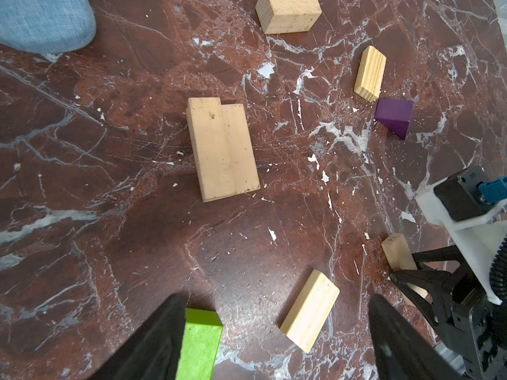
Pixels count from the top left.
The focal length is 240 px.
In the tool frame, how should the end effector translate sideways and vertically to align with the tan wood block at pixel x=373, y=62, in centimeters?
Move the gripper 12.2 cm right and 7.3 cm up.

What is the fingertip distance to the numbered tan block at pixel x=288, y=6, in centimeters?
25.2 cm away.

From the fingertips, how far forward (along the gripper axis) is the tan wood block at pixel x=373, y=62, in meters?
Roughly 0.263 m ahead of the tips.

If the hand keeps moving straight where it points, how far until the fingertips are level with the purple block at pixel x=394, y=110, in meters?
Looks like 0.239 m.

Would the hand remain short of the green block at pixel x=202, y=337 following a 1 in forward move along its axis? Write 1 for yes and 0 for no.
1

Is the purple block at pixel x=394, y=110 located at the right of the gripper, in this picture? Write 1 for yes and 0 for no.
1

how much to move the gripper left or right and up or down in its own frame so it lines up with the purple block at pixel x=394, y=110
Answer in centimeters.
In the gripper's own frame, pointing the fingers straight at the purple block at pixel x=394, y=110 calls for a shift of 14.9 cm right and 2.1 cm up.

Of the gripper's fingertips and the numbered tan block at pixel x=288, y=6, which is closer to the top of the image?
The numbered tan block at pixel x=288, y=6 is nearer the top of the image than the gripper's fingertips.

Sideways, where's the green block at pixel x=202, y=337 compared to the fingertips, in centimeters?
Close to 5.3 cm left.

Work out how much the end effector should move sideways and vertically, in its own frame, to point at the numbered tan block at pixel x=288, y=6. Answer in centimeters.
Move 1.3 cm right and 12.2 cm up.

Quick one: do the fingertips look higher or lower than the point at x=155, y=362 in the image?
The fingertips are higher in the image.

